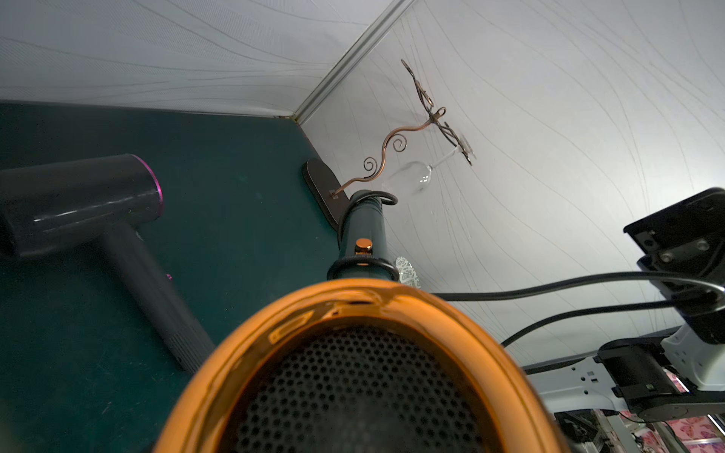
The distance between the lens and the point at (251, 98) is 57 cm.
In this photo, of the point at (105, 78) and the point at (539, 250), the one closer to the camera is the point at (105, 78).
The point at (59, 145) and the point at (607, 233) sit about 101 cm from each other.
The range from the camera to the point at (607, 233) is 62 cm.
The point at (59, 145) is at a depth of 29 cm.
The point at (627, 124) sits 55 cm from the camera.
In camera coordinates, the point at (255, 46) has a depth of 45 cm.
